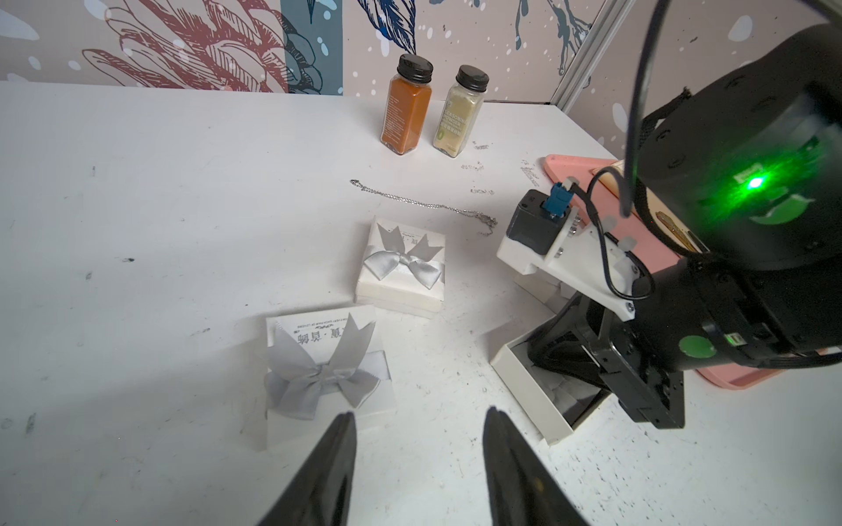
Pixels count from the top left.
For the silver bow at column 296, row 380 to switch to the other side of the gripper, must it move left or right in the camera's view? -> right
If the camera were rotated 180 degrees about its viewing axis, would the silver bow appear to the left of the gripper? -> no
